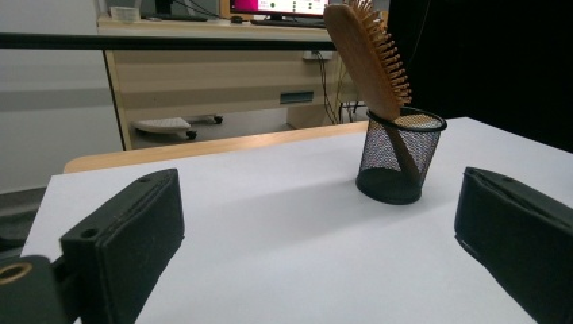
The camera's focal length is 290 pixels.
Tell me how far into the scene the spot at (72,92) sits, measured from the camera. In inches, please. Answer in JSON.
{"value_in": 45.8}

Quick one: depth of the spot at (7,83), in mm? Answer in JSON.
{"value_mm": 1063}

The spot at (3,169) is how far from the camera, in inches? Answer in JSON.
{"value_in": 46.3}

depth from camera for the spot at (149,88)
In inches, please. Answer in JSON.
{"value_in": 51.8}

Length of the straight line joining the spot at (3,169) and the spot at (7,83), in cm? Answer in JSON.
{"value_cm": 36.0}

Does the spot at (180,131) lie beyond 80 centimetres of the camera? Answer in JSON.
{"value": true}

